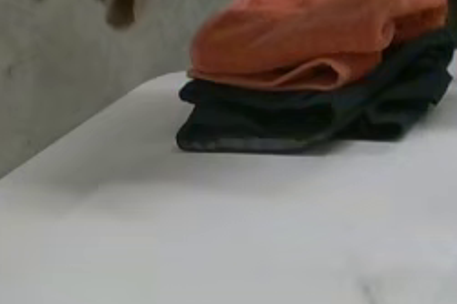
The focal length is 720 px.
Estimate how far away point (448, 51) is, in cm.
64.9
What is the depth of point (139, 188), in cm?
68.1
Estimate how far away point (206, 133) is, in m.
0.695
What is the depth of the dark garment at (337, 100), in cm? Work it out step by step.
Real size ~ 25.2 cm
Edge pixels: (179, 133), (450, 78)
Size in pixels = sqrt((450 - 179)**2 + (133 - 78)**2) = 277 px
Distance from the camera = focal length * real size / size in pixels = 720 * 25.2 / 277 = 65.5 cm
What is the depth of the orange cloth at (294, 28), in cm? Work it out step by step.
Real size ~ 20.1 cm
Edge pixels: (205, 25), (419, 34)
Size in pixels = sqrt((419 - 205)**2 + (34 - 25)**2) = 214 px
Distance from the camera = focal length * real size / size in pixels = 720 * 20.1 / 214 = 67.6 cm
